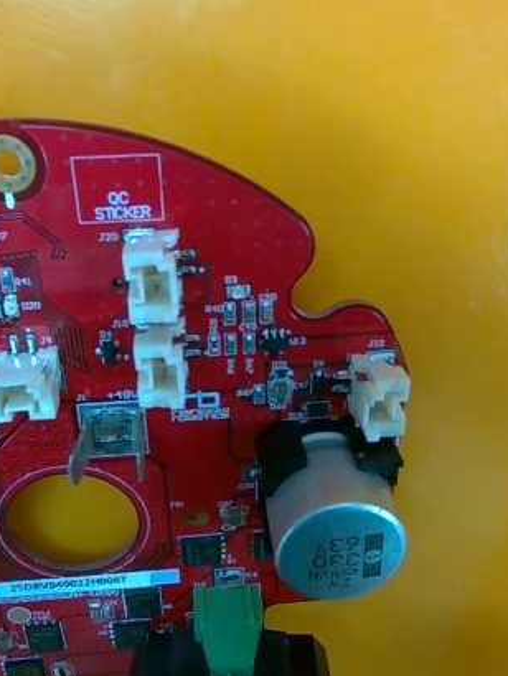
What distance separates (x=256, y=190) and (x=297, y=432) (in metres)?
0.03

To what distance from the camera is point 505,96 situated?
0.273ft

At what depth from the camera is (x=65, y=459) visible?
0.292 feet

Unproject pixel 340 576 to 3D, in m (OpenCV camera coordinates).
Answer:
(0.011, 0.031, 0.084)

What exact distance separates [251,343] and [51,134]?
35 mm

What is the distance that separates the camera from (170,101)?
0.08m

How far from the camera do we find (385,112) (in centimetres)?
8.2

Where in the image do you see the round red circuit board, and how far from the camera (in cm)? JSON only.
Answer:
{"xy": [108, 335], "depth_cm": 8.3}

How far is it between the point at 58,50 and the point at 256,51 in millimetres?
23

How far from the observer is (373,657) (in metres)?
0.11

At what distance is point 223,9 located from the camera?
7.7 cm

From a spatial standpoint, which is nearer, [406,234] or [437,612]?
[406,234]

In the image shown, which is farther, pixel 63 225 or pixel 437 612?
pixel 437 612

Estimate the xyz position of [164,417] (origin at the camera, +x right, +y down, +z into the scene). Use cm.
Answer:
(-1.2, 1.1, 8.8)

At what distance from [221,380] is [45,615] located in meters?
0.05

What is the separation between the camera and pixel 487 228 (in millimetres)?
89

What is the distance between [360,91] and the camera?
0.08 m
